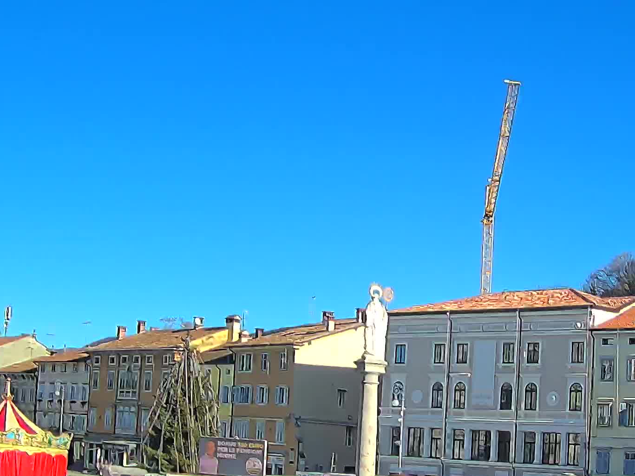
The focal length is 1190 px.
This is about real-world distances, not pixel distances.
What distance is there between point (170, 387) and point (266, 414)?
1660 cm

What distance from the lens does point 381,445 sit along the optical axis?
6806 cm

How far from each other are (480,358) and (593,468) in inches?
361

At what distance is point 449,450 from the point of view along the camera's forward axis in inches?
2575

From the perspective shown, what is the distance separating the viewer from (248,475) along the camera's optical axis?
45.0 metres

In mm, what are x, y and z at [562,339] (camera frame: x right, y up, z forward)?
(12963, -5378, 61913)

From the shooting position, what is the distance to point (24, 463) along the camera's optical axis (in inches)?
1693

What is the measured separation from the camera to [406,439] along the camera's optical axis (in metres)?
67.4

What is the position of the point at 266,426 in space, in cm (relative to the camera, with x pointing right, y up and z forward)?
(-316, -1188, 7509)

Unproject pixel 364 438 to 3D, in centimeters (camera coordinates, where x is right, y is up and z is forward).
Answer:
(93, -392, 2303)

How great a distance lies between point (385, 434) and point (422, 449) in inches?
112

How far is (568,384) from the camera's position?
201 feet

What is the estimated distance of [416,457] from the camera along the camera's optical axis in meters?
66.7

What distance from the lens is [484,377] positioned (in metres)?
64.7

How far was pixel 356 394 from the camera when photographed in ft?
248
